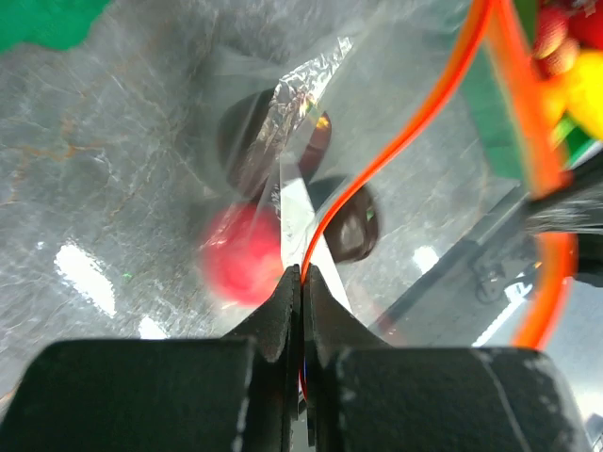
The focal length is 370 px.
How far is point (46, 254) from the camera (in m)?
0.265
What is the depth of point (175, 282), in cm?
30.6
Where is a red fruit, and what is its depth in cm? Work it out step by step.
Position in the image: (233, 228)
Endpoints: (241, 204), (241, 304)
Size in the image = 304 − 204 = 100 px
True size ≈ 9.0 cm
Depth = focal length × true size / size in the image = 370 × 9.0 / 100 = 33.3 cm
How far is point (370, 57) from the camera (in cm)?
35.2
